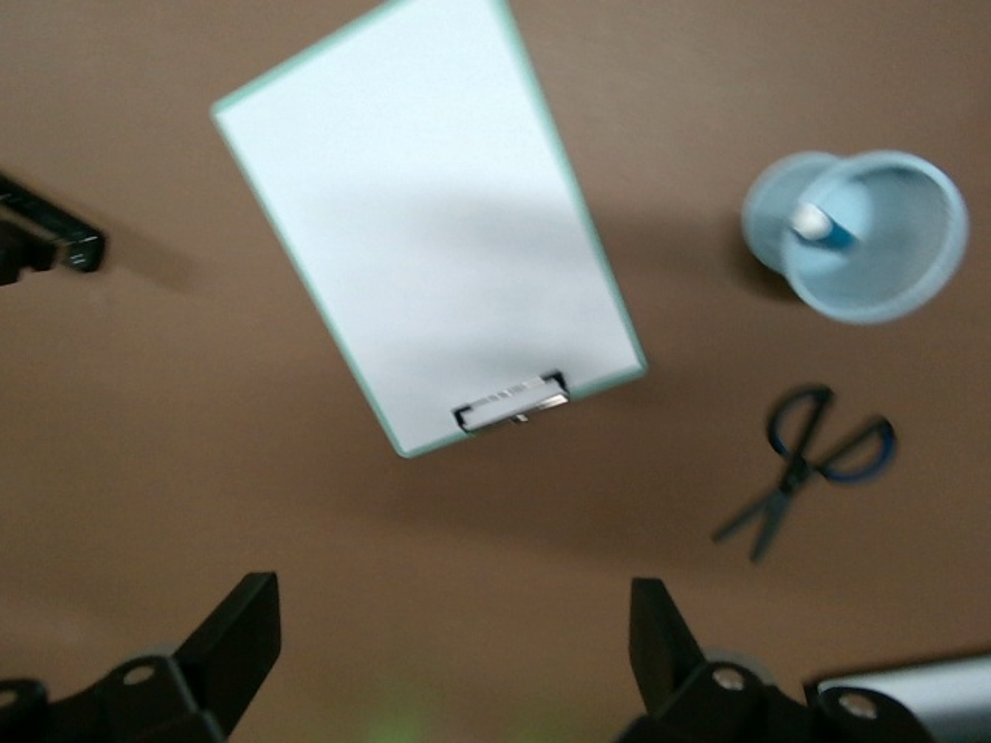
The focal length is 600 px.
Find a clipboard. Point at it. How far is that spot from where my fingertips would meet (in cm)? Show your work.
Where the fingertips would meet: pixel (459, 592), depth ≈ 16.4 cm
Clipboard: pixel (400, 155), depth ≈ 43.2 cm
Forward = object depth - fingertip depth = 43.2 - 16.4 = 26.8 cm
Right of the fingertips ≈ -6.1 cm
Down from the fingertips ≈ -21.8 cm
Distance = sqrt(forward^2 + right^2 + down^2) = sqrt(26.8^2 + (-6.1)^2 + (-21.8)^2) = 35.1 cm
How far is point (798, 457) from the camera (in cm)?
47.4
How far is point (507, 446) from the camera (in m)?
0.51
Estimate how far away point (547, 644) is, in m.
0.58
